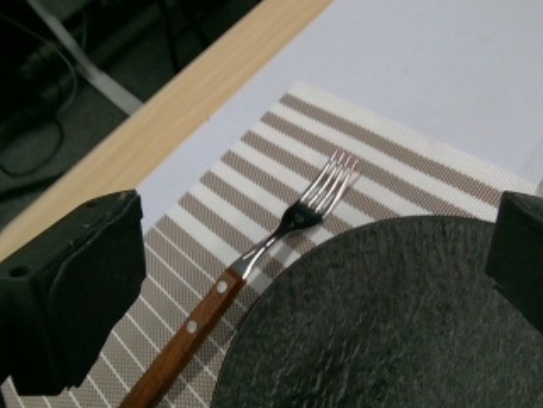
Q: Check which of the surface at (106, 284) and the surface at (223, 46) is farther from the camera.
A: The surface at (223, 46), I'd say.
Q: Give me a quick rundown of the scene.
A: A fork with a wooden handle lies on a striped placemat, next to a dark, textured round plate. The placemat is on a pale tabletop with a light wood edge, and the black gripper fingers show at the left and right. Past the table edge it's dark, with what look like cables on the floor.
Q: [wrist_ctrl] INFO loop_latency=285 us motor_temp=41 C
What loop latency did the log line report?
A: The log line reported a loop latency of 285 us.
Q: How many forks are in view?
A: There is one fork in view.
Q: Which is nearer in depth, the fork at (299, 216) or the surface at (51, 174)?
A: The fork at (299, 216), by the look of it.
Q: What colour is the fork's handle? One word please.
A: Brown
